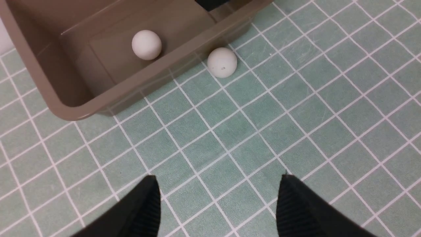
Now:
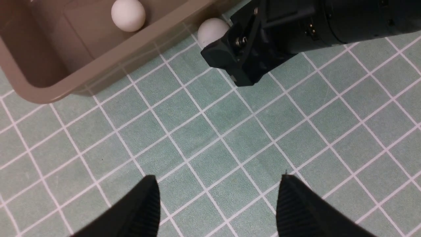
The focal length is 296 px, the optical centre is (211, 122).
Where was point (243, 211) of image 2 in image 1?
[249, 221]
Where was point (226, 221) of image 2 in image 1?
[234, 230]
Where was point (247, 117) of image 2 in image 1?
[252, 134]
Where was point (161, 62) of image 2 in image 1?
[175, 86]
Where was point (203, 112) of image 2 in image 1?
[212, 129]
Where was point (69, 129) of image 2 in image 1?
[91, 146]
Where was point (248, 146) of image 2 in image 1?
[253, 161]
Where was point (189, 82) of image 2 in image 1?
[200, 103]
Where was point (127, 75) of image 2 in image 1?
[144, 97]
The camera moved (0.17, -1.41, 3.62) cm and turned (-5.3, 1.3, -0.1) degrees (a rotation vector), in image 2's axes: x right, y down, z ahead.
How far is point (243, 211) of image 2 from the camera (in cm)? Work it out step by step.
In image 1: (249, 221)
Lens distortion: small
Corrected for the turn = (249, 221) rotated by (5.3, -1.3, 0.1) degrees = (241, 191)
Disparity in y = 191 − 211 = -20 px
Pixels from centre = 191 − 122 = 69 px
Depth = (focal length × move down − pixels from centre × move ahead) / disparity = (296 × (-1.41) − 69 × 3.62) / (-20) = (-417.36 − 249.78) / (-20) = -667.14 / (-20) = 33.4 cm
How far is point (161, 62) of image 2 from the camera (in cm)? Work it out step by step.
In image 1: (175, 86)
Lens distortion: small
Corrected for the turn = (175, 86) rotated by (5.3, -1.3, 0.1) degrees = (168, 58)
Disparity in x = 168 − 161 = 7 px, too small to triangulate
Depth ≈ 37.3 cm
